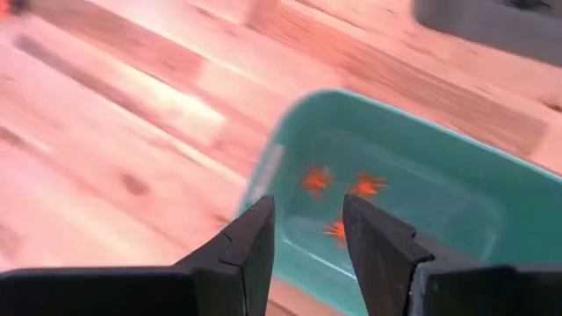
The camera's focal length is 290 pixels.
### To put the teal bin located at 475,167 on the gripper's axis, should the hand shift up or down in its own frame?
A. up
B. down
B. down

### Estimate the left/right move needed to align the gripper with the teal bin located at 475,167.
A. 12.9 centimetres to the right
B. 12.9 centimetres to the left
A. 12.9 centimetres to the right

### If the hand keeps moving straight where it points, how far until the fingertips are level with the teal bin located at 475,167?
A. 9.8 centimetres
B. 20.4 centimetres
A. 9.8 centimetres

